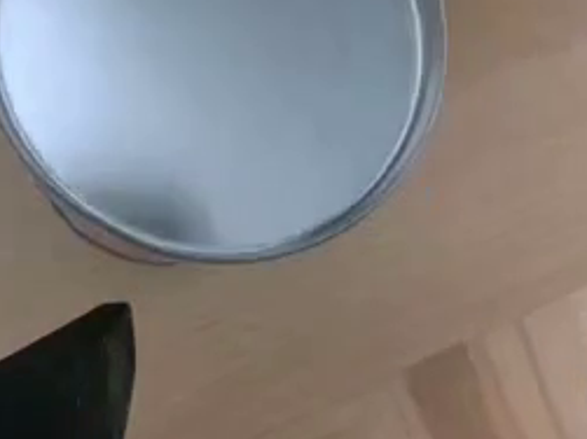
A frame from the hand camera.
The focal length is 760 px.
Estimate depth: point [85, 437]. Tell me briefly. Maybe 8.8cm.
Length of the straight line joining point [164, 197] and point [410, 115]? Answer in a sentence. It's about 4.1cm.
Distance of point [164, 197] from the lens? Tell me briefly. Somewhere near 11.0cm.
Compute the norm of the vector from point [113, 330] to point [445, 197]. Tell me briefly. Best guess: 14.9cm.
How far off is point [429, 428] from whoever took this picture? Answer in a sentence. It's roughly 26.5cm from the lens.
